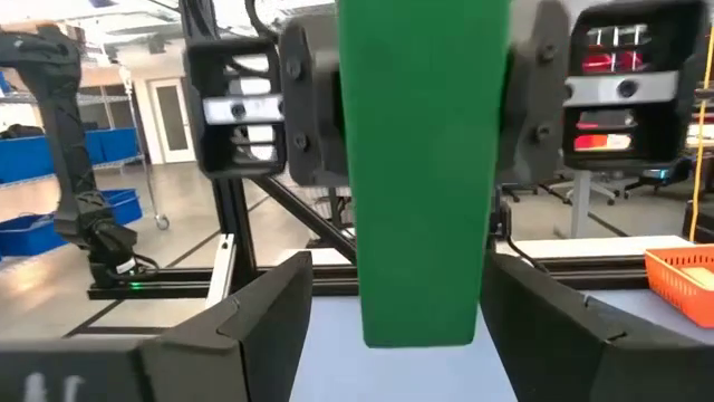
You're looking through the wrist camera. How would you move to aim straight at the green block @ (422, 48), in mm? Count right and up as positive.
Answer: (0, 59)
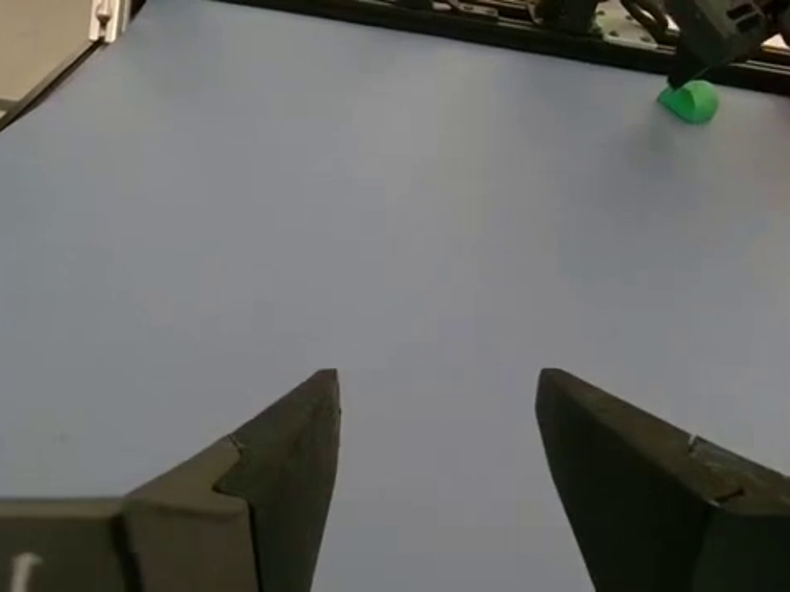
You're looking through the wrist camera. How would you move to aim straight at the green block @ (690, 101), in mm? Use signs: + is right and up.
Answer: (226, 55)
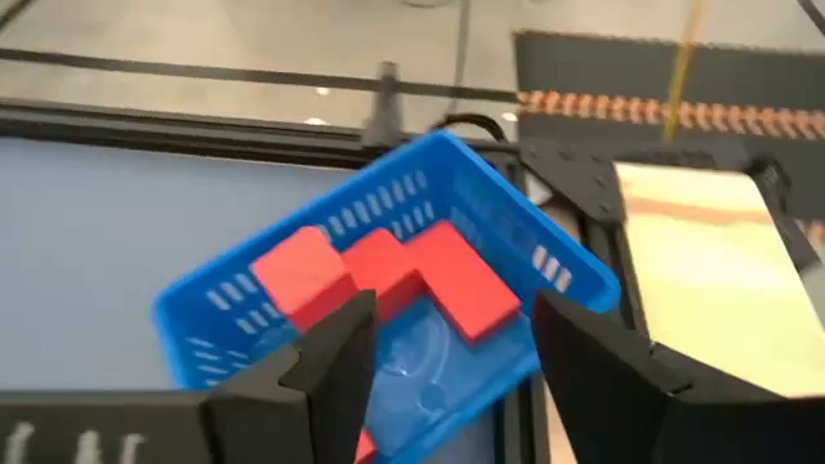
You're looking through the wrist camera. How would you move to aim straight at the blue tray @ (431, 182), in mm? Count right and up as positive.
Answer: (-2, 5)
